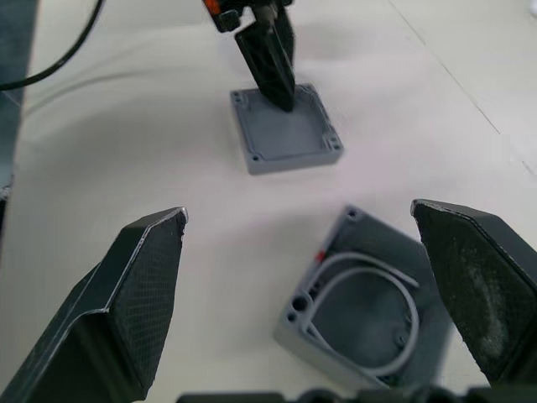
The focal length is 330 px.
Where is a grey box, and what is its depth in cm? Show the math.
Position in the image: (280, 140)
Endpoints: (240, 133), (329, 120)
Size in the image = √((329 − 240)² + (133 − 120)²) = 90 px
Physical size ≈ 7.0 cm
Distance from the camera = focal length × physical size ÷ size in the image = 330 × 7.0 ÷ 90 = 25.7 cm
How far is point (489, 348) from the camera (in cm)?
6.8
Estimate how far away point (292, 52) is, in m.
0.260
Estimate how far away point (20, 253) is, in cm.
19.0
